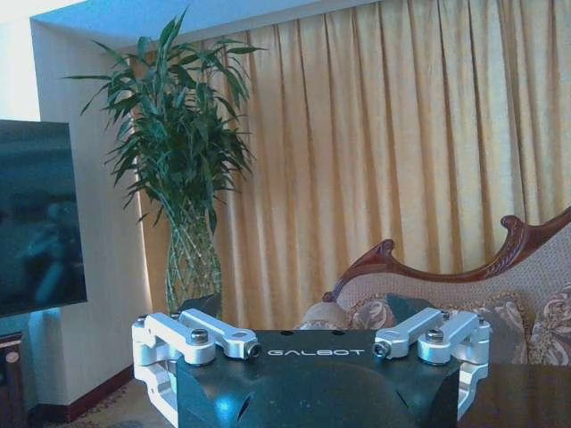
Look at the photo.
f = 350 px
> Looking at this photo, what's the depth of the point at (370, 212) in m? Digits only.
2.28
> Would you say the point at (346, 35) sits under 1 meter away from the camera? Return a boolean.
False
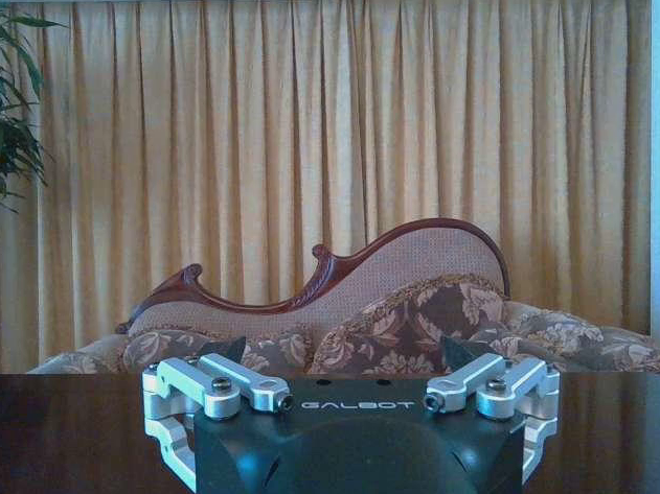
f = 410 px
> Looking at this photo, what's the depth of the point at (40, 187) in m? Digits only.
2.29
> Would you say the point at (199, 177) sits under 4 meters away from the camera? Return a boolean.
True
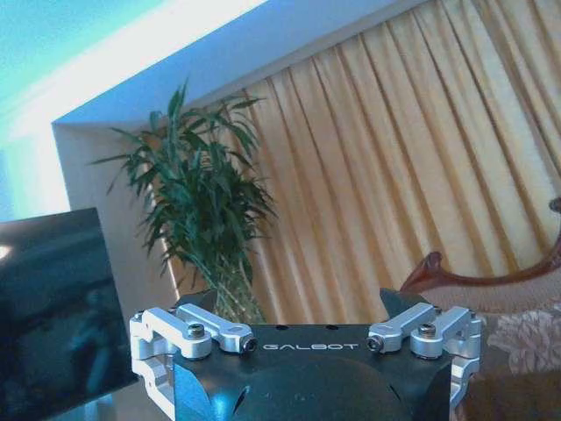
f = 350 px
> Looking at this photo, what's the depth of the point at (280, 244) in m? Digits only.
2.42
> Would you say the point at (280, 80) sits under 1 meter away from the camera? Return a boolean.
False
